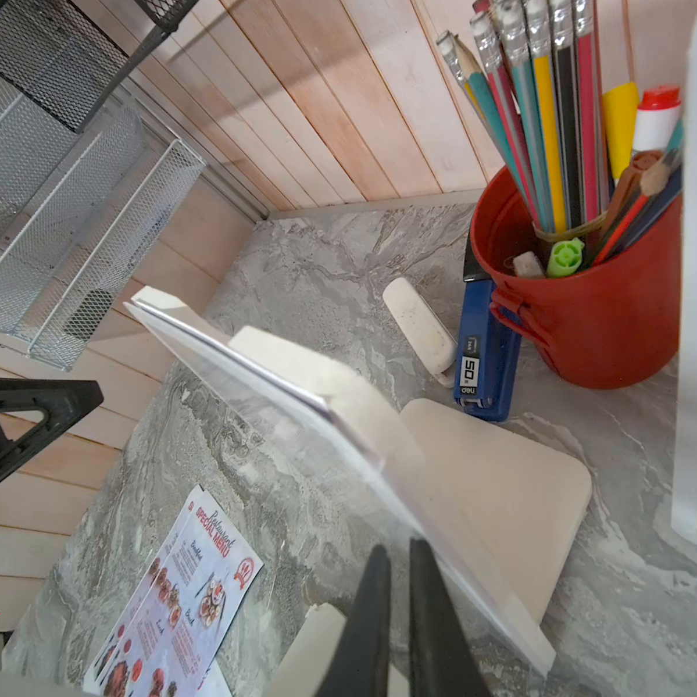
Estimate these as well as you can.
In the picture from the camera on the wrist, what's the up/down difference between the Dim Sum Inn menu seen at <156, 654> and the gripper's direction line?
13.0 inches down.
Is the robot's tool lined up with the red pencil cup seen at <597, 317>, allowing 2 inches of error? Answer yes or no.
No.
What left-right shift would put the TCP in line with the Dim Sum Inn menu seen at <156, 654>?
9.4 inches left.
